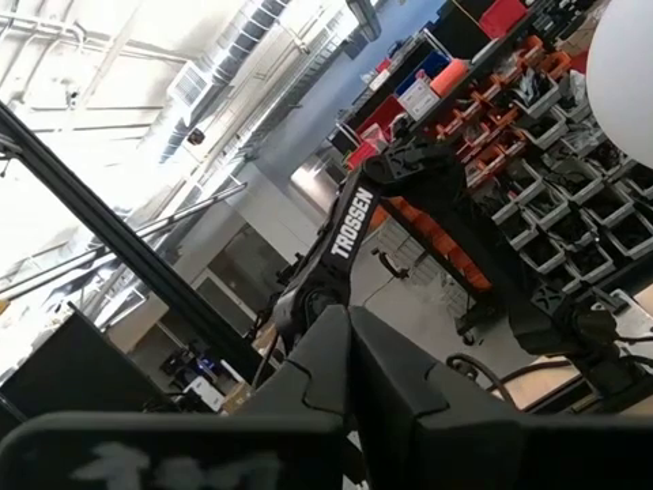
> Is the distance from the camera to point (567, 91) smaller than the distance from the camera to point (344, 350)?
no
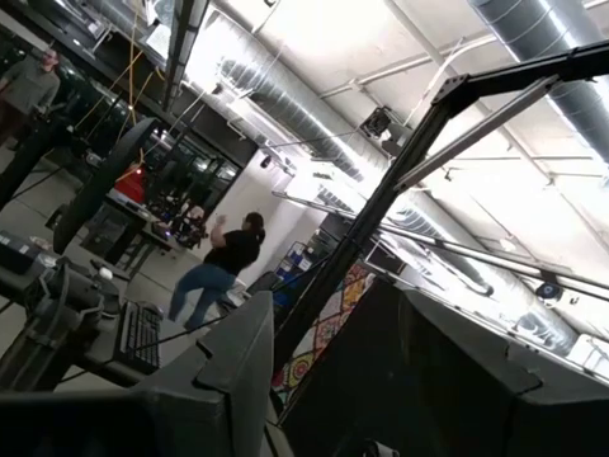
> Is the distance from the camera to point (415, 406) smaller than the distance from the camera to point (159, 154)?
yes
